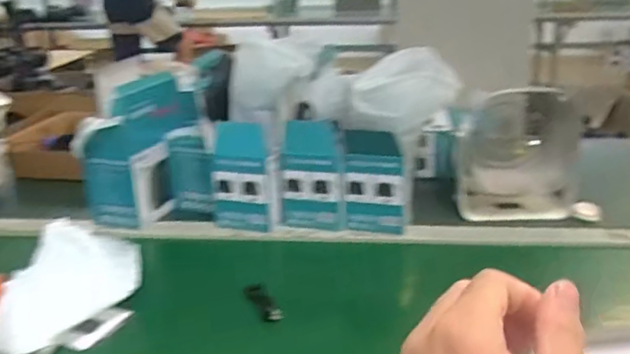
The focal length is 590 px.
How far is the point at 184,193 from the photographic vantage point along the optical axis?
89.8 cm

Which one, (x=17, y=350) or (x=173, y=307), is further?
(x=173, y=307)

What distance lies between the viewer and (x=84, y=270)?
2.071 feet

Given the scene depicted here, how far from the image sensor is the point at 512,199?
35.99 inches

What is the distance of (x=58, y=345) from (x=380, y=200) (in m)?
0.431

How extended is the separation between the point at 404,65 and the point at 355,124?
99 mm

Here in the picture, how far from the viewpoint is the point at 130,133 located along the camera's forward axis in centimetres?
81.4

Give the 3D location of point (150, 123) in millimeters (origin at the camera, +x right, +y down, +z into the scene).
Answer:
(-241, -78, 863)

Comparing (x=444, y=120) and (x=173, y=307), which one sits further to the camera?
(x=444, y=120)

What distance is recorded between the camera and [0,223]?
38.98 inches

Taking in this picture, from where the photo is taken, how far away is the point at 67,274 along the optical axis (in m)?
0.623

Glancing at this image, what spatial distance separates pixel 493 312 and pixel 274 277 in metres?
0.598

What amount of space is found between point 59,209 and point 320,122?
63.8 centimetres

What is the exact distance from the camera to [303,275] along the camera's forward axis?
2.708 ft

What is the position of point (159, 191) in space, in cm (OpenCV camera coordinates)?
(-23.9, 2.3, 90.1)

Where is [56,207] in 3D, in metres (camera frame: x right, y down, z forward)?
(-0.506, 0.060, 1.150)

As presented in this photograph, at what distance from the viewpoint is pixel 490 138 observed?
997 millimetres

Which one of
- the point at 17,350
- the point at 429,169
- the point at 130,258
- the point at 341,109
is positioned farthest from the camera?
the point at 429,169

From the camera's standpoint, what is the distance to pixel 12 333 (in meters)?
0.571

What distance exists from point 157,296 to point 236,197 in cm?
17.0

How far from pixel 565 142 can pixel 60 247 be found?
2.194 ft

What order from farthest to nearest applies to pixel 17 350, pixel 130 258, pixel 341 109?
pixel 341 109, pixel 130 258, pixel 17 350

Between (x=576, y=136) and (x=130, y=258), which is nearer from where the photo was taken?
(x=130, y=258)
